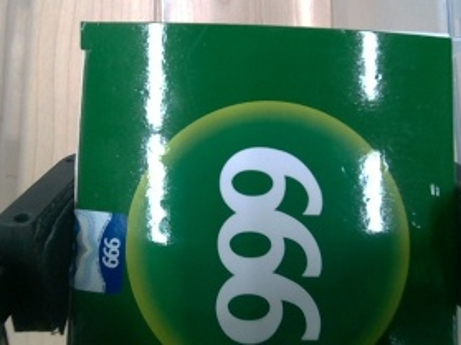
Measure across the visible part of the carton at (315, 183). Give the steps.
Real size ~ 7.5 cm
Endpoints: (78, 183), (453, 183)
Apparent size = 453 - 78 = 375 px
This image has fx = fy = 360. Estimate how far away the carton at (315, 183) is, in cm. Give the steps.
Distance from the camera = focal length * real size / apparent size = 360 * 7.5 / 375 = 7.2 cm
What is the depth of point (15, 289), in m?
0.067
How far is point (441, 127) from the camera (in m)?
0.071
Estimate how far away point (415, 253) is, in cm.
7.0
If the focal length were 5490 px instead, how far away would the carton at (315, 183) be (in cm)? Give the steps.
Distance from the camera = focal length * real size / apparent size = 5490 * 7.5 / 375 = 109.8 cm
